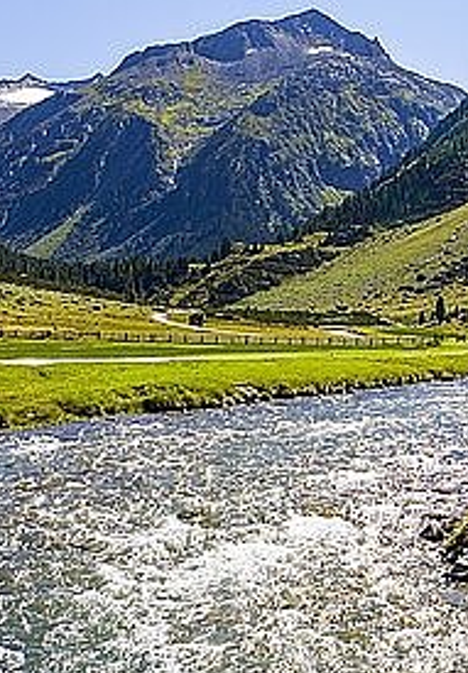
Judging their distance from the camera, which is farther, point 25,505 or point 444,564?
point 25,505

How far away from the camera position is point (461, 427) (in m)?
68.2

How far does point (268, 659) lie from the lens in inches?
1011

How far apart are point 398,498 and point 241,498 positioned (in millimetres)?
6871

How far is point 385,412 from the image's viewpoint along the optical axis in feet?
255

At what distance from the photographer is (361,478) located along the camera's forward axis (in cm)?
4926

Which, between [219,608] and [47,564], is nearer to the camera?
[219,608]

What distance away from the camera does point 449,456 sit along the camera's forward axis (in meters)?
55.7

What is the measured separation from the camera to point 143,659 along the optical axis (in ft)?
85.4

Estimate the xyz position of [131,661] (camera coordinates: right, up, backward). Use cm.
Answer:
(-252, -812, -2585)

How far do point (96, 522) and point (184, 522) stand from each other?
137 inches

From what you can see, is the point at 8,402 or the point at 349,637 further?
the point at 8,402

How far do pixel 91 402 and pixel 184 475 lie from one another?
27.8 meters

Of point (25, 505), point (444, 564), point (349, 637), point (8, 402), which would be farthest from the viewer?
point (8, 402)

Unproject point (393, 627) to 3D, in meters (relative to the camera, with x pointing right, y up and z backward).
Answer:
(4.35, -7.97, -27.68)

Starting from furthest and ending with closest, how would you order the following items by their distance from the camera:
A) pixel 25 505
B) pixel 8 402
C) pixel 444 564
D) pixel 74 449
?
pixel 8 402 > pixel 74 449 > pixel 25 505 > pixel 444 564

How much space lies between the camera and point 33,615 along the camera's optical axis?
97.3ft

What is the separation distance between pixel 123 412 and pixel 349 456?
26439mm

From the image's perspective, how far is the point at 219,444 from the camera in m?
60.9

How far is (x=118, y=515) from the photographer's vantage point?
1663 inches

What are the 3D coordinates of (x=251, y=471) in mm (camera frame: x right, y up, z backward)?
(899, -6780, -51240)

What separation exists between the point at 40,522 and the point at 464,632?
19653 millimetres

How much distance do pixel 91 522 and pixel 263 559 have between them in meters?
9.13
